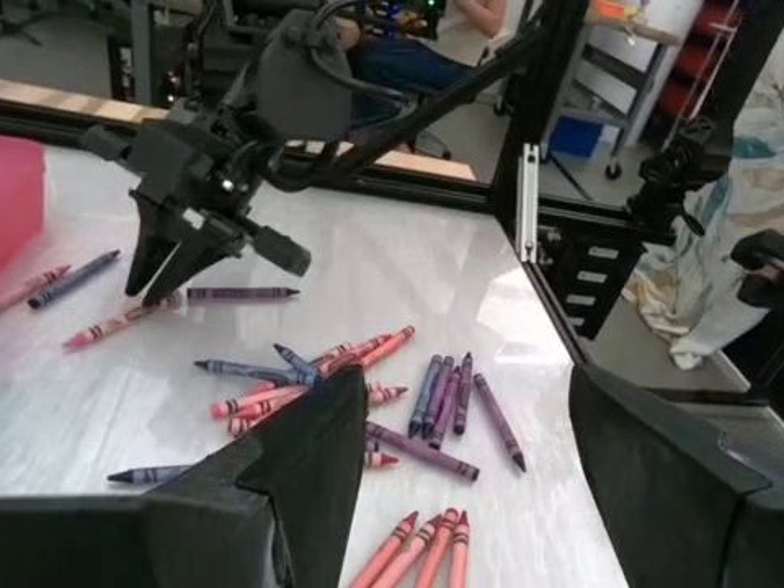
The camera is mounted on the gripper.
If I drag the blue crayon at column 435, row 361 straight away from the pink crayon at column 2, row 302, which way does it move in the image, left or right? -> Right.
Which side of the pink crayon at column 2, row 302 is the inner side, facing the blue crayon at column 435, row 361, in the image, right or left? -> Right.
